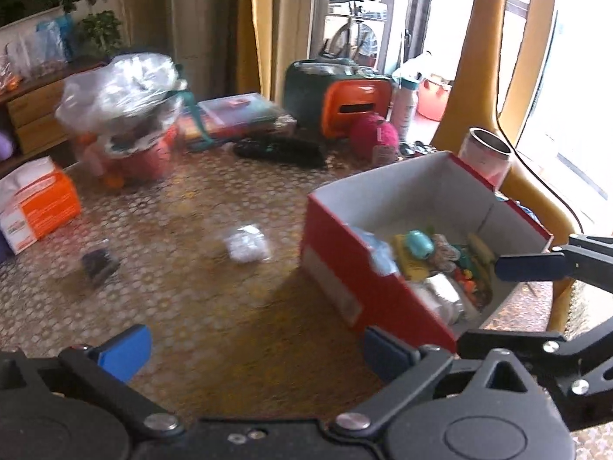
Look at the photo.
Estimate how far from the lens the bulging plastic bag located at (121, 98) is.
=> around 36.5cm
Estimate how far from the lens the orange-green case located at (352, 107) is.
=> around 56.8cm
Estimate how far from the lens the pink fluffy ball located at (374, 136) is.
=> around 54.0cm
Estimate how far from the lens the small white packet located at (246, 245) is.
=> around 39.3cm
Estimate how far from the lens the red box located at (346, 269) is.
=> around 30.9cm
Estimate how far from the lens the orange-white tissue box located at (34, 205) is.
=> around 38.1cm
